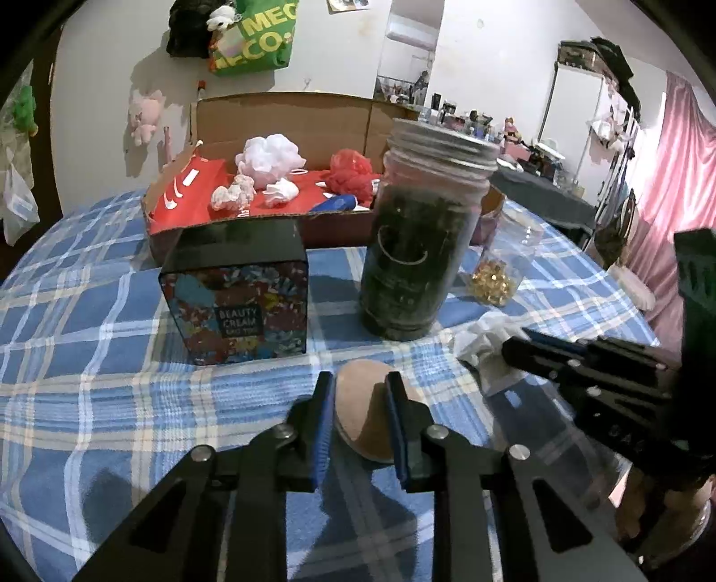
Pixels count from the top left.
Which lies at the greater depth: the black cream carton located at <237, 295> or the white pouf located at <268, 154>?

white pouf

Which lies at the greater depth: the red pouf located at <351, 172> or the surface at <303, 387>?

red pouf located at <351, 172>

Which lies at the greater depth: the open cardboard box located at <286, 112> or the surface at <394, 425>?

open cardboard box located at <286, 112>

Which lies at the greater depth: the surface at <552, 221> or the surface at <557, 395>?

surface at <552, 221>

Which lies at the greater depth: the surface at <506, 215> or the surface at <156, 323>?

surface at <506, 215>

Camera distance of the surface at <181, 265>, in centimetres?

9.8

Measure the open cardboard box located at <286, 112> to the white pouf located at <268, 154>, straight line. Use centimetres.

10.7

